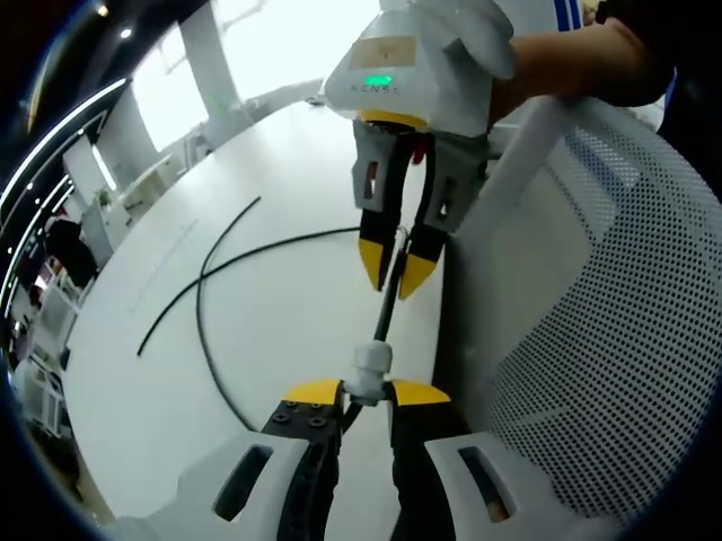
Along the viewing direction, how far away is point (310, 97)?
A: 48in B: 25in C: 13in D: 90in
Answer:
A
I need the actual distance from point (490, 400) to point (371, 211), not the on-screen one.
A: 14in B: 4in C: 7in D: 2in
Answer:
C
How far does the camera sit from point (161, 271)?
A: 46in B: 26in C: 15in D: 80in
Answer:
C
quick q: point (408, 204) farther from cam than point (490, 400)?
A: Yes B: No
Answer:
A
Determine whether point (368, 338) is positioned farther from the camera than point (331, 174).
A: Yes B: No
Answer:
B
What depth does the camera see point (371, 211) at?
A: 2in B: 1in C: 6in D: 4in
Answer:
C
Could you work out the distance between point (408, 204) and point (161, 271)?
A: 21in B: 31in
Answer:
A
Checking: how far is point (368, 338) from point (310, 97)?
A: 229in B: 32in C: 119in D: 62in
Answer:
D
